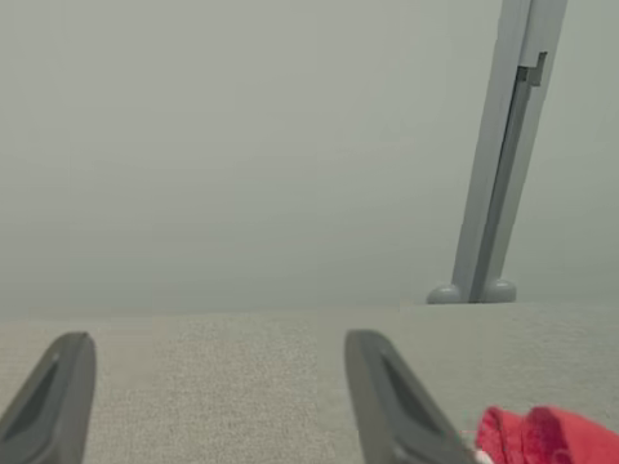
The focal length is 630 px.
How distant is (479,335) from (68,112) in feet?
1.48

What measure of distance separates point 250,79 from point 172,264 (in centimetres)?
21.8

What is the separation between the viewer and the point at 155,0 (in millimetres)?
609

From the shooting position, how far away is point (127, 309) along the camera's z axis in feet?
2.33

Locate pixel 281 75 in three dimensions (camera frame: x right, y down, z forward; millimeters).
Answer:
(-29, -157, 656)

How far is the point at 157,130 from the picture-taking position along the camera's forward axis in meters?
0.65

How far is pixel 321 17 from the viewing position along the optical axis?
0.64m

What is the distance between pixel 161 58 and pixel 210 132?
86 mm

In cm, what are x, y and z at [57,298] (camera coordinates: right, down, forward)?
(-28.6, 7.4, 69.0)

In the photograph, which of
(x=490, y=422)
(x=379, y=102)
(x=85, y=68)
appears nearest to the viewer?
(x=490, y=422)

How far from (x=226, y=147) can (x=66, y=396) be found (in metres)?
0.60

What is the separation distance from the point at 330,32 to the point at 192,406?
444 mm

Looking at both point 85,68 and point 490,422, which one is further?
point 85,68

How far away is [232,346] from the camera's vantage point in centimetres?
38.6

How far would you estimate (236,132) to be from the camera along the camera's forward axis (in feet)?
2.19

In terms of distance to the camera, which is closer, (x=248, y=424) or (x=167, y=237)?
(x=248, y=424)

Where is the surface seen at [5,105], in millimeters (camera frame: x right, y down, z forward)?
(-301, -128, 611)

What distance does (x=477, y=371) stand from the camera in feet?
1.21

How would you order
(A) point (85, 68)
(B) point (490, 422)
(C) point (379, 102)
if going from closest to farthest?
(B) point (490, 422) < (A) point (85, 68) < (C) point (379, 102)

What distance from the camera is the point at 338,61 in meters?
0.66

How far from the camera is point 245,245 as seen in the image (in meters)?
0.71

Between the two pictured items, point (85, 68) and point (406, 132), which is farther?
point (406, 132)
